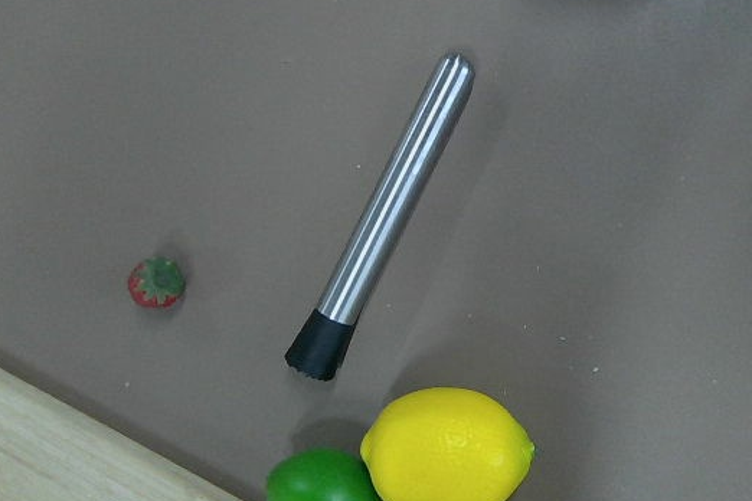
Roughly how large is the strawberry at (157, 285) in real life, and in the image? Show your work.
True size ≈ 3.0 cm
Edge pixels: (145, 261), (167, 305)
Size in pixels = √((167 − 145)² + (305 − 261)²) = 49 px
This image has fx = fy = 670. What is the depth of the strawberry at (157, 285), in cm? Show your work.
Depth = focal length × true size / size in pixels = 670 × 3.0 / 49 = 41.0 cm
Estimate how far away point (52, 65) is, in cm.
46.7
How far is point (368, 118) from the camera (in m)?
0.42
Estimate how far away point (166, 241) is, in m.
0.44
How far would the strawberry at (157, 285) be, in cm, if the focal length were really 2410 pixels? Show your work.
Depth = focal length × true size / size in pixels = 2410 × 3.0 / 49 = 147.6 cm
